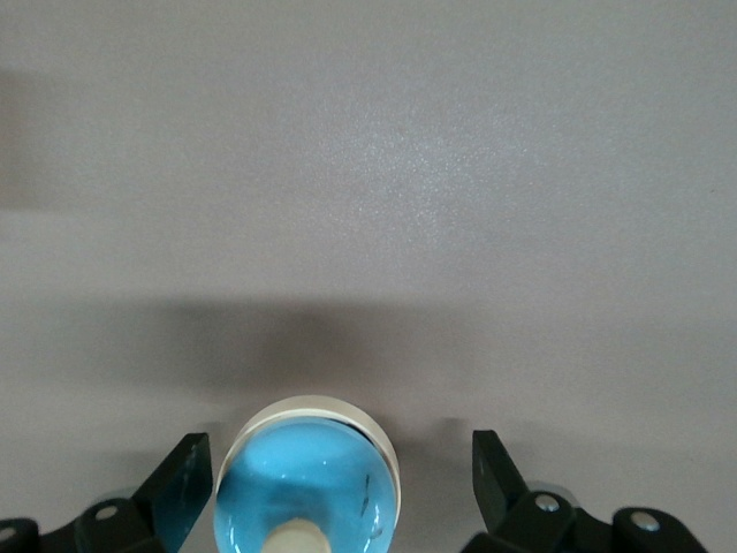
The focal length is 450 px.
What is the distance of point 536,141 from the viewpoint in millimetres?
156

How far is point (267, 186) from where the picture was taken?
15.4 centimetres

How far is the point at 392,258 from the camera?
6.18 inches

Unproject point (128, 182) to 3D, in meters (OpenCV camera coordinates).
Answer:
(-0.084, -0.033, 0.154)

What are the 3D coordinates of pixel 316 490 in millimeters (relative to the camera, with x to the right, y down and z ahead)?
(-16, 62, 130)

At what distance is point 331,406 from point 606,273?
109 mm

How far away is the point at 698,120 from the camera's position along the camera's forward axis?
0.16 meters

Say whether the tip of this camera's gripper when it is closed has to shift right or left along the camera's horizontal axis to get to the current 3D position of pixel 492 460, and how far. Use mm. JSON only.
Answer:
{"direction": "right", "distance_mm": 46}

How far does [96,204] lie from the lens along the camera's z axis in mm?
154

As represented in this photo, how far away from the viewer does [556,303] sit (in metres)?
0.16

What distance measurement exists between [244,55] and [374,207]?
0.07m

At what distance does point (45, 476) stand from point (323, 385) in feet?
0.35

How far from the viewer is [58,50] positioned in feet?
0.49

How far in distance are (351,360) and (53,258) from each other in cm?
11.1

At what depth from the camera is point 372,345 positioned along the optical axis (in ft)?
0.52

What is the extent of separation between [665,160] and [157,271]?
0.18 m

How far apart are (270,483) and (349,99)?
4.96 inches

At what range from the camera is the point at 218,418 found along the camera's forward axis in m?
0.16

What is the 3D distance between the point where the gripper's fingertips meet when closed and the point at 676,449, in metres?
0.12

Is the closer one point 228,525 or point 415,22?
point 228,525

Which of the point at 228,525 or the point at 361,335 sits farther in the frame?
the point at 361,335

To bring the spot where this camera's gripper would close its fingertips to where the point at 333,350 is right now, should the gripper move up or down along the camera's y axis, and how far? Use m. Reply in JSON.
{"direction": "up", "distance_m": 0.034}

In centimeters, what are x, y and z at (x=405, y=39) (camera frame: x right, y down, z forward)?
(1.2, -8.2, 15.2)

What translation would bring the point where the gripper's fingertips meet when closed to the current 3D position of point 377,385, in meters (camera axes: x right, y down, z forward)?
(0.013, -0.021, -0.003)
